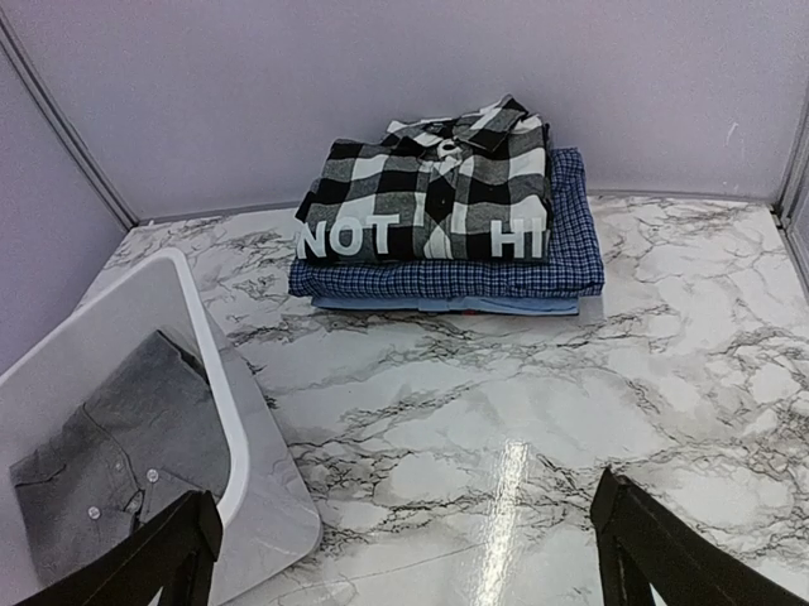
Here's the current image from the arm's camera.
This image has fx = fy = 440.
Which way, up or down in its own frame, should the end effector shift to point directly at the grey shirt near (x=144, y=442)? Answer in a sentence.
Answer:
In gripper coordinates, the vertical direction toward the grey shirt near (x=144, y=442) is down.
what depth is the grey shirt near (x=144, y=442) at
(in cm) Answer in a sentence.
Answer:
The camera is separated from the grey shirt near (x=144, y=442) by 36.9 cm.
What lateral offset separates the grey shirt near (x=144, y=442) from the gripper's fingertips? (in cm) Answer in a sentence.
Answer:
In the left-right direction, the grey shirt near (x=144, y=442) is displaced from the claw by 24.8 cm to the left.
